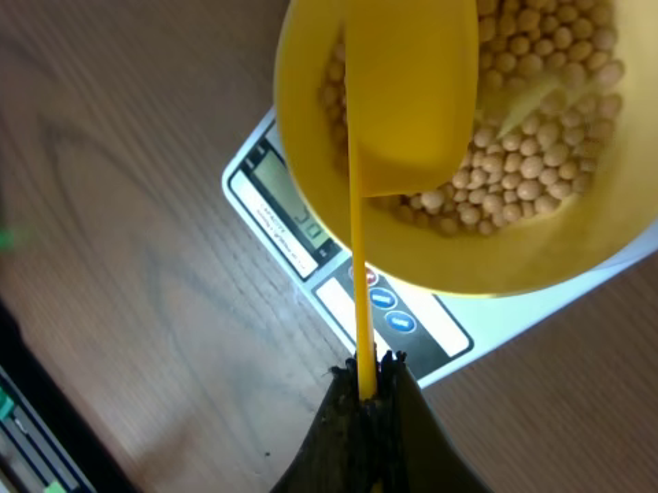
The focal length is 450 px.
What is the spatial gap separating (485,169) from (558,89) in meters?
0.03

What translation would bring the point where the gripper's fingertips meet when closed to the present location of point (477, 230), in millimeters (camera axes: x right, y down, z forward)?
(48, -40, 65)

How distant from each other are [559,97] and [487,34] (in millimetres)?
32

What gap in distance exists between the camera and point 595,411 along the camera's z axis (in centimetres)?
20.1

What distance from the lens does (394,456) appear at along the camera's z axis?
61 millimetres

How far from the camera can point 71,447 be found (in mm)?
357

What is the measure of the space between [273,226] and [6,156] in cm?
23.0

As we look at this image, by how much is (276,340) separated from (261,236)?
69 millimetres

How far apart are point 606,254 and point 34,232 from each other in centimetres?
36.4

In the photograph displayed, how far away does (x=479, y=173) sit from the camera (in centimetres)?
15.4

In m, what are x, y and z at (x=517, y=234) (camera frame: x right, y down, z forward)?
(0.066, -0.004, 0.152)

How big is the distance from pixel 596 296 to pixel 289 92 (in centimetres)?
15.8

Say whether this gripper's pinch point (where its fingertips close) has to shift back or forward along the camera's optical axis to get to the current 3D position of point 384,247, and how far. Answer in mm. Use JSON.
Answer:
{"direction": "forward", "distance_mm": 55}

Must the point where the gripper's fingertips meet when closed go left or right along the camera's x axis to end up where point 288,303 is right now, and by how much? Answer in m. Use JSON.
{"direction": "left", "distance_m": 0.029}

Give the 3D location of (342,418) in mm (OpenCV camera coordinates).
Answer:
(2, 29, 75)

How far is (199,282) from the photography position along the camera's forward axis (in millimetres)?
284

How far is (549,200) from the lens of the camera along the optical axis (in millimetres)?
149

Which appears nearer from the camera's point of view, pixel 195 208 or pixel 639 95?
pixel 639 95

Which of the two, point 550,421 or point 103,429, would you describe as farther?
point 103,429

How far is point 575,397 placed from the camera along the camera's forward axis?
0.20 m

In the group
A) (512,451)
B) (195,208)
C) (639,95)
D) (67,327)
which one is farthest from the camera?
(67,327)

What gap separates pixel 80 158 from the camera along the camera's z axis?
11.88 inches

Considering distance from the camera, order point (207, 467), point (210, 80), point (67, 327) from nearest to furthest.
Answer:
point (210, 80) < point (207, 467) < point (67, 327)

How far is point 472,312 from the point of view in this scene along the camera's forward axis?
0.636 feet

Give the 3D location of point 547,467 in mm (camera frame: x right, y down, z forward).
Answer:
(111, 113, 218)

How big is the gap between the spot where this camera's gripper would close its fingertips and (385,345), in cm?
12.7

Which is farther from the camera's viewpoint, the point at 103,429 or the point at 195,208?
the point at 103,429
